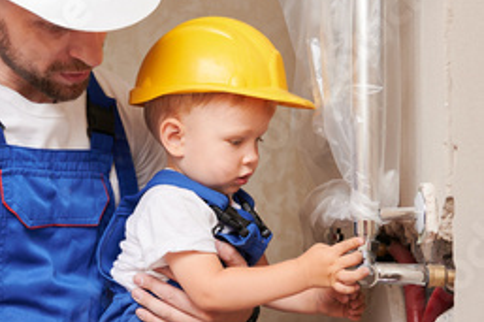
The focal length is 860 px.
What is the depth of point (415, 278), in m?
1.21
